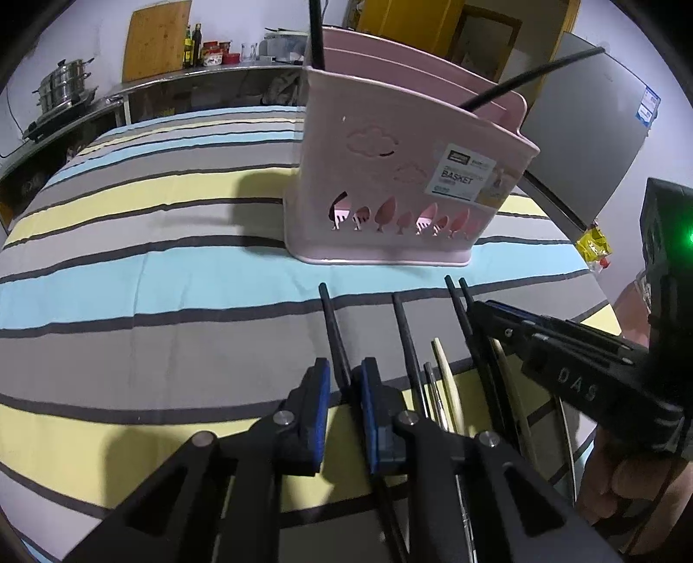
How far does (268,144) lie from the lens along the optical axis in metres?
0.243

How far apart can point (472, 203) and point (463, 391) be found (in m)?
0.113

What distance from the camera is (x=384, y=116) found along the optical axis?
96 mm

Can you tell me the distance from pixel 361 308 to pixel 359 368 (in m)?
0.037

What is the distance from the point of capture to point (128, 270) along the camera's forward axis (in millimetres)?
126

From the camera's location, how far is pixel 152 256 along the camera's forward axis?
136mm

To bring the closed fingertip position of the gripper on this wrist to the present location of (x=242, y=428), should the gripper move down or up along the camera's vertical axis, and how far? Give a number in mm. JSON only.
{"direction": "down", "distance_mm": 22}

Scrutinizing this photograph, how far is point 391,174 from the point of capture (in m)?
0.124

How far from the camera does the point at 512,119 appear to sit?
129 mm

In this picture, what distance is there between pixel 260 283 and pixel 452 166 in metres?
0.124

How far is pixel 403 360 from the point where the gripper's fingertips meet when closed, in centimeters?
3.2

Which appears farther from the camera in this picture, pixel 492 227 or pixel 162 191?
pixel 492 227

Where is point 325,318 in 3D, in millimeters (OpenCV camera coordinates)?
(-9, 11, 140)

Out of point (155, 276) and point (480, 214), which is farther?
point (480, 214)

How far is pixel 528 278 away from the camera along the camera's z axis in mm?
203

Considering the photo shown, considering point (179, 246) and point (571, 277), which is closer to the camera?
point (179, 246)

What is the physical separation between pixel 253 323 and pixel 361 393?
0.063 meters

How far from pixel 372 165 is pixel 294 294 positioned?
7.9cm

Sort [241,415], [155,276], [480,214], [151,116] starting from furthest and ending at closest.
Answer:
1. [151,116]
2. [480,214]
3. [155,276]
4. [241,415]

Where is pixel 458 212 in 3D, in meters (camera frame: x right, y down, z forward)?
(0.074, -0.055, 0.153)

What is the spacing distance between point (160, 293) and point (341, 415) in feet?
0.380

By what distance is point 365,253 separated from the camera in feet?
0.546

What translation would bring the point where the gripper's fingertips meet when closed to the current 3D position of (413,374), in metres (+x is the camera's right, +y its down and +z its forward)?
(0.037, 0.005, 0.000)

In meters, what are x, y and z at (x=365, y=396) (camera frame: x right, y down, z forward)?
(0.008, 0.036, 0.093)

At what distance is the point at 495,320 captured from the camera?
13.8 centimetres

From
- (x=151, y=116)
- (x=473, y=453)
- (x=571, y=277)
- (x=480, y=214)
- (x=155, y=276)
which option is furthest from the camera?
(x=151, y=116)

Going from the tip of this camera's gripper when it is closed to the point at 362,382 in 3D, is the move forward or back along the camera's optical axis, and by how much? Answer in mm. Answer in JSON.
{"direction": "back", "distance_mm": 25}
